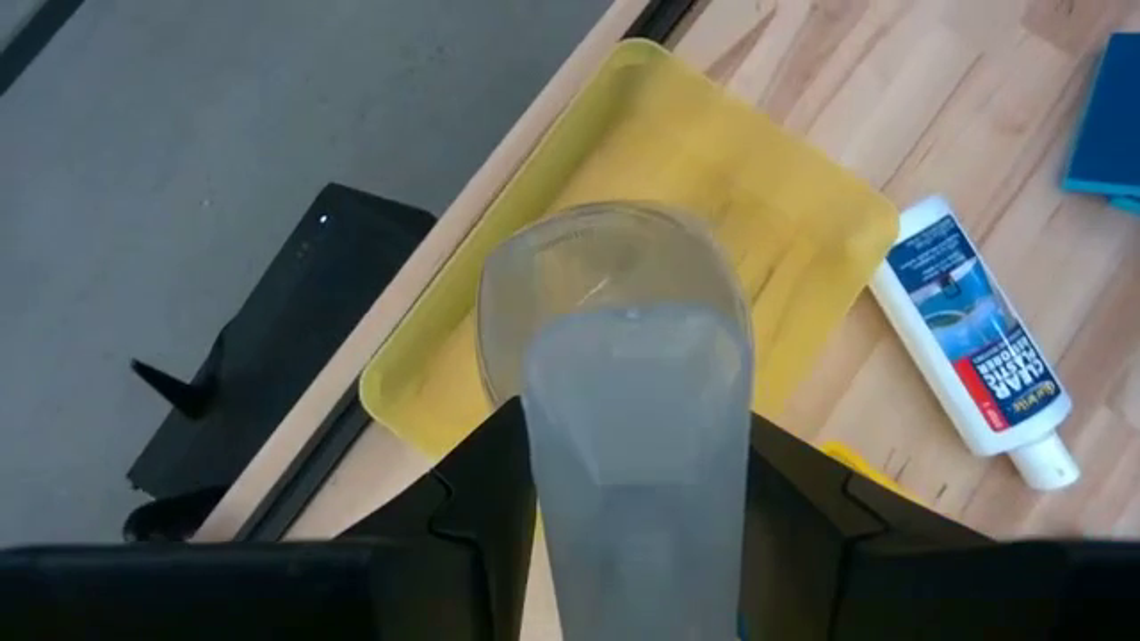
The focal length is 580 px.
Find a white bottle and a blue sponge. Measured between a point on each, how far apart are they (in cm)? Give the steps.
White bottle: pixel (991, 380), depth ≈ 32.6 cm
Blue sponge: pixel (1101, 171), depth ≈ 35.3 cm
Gap in the image plane ≈ 15.4 cm
Depth gap = 35.3 - 32.6 = 2.7 cm
Distance = sqrt(gap in the image plane^2 + depth gap^2) = sqrt(15.4^2 + 2.7^2) = 15.6 cm
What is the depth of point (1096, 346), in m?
0.36
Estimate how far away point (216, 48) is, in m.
1.32
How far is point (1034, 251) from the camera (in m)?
0.37
